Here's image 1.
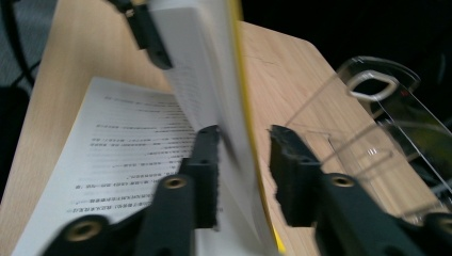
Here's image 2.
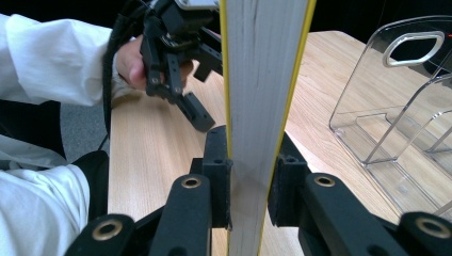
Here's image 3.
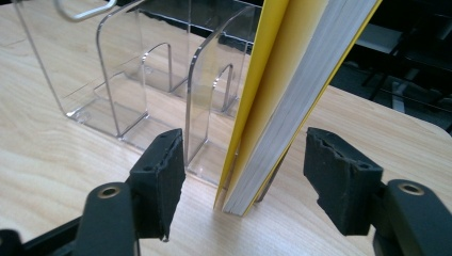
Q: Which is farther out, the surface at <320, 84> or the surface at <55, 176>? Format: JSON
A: {"value": "surface at <55, 176>"}
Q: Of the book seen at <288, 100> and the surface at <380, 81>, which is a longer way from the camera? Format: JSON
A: {"value": "surface at <380, 81>"}
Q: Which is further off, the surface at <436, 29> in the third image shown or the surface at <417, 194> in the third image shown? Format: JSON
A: {"value": "surface at <436, 29> in the third image shown"}
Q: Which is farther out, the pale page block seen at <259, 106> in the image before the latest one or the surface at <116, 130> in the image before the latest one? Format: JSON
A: {"value": "surface at <116, 130> in the image before the latest one"}
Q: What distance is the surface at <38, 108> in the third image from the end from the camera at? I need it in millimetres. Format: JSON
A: {"value_mm": 220}
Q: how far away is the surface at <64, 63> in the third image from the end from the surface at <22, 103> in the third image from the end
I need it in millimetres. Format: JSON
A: {"value_mm": 87}
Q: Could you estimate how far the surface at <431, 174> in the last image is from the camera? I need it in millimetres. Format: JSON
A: {"value_mm": 278}
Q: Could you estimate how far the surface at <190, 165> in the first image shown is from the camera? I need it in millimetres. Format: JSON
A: {"value_mm": 73}
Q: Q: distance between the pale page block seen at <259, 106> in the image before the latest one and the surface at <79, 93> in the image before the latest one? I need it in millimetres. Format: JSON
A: {"value_mm": 336}
